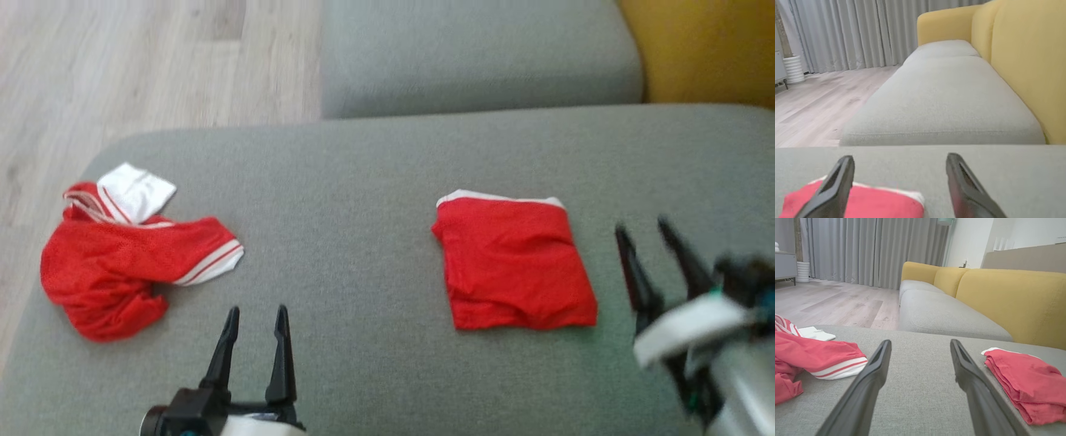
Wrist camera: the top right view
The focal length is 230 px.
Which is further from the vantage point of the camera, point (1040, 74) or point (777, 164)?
point (1040, 74)

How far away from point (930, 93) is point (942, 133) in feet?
0.783

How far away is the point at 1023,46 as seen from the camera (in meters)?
0.879

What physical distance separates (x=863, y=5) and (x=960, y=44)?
215.6cm

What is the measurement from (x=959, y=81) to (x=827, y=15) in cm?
354.0

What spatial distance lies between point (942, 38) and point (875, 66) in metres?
1.484

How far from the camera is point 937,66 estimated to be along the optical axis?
4.129ft

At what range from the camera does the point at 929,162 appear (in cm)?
37.1

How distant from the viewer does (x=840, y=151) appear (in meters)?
0.436

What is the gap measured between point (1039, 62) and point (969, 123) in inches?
11.76

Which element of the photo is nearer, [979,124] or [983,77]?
[979,124]

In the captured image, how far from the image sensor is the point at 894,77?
118.8cm

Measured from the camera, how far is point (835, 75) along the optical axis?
11.917 feet

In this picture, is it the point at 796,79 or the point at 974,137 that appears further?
the point at 796,79

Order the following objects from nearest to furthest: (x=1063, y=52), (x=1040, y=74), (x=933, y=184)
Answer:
(x=933, y=184) < (x=1063, y=52) < (x=1040, y=74)

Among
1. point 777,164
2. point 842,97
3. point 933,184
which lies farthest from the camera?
point 842,97

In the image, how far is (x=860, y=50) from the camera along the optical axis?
12.678ft

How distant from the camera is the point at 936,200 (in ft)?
0.918

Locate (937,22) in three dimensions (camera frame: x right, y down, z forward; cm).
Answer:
(18.2, -96.3, 276.7)

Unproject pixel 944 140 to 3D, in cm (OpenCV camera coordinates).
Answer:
(6.1, 8.0, 58.2)

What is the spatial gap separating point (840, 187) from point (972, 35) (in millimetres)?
2738

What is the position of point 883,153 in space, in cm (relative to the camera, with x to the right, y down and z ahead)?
(-6.7, 8.3, 41.1)

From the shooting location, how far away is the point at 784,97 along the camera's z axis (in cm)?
258.1
